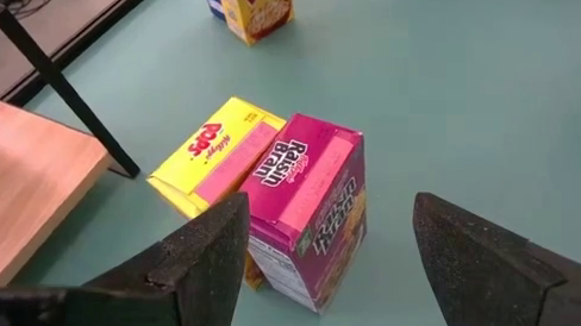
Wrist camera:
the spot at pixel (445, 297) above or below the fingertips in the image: below
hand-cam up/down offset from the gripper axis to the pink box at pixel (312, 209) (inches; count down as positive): 1.4
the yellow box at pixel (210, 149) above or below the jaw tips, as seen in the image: above
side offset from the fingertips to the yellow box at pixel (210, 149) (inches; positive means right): -2.3
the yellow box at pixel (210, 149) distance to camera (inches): 8.2
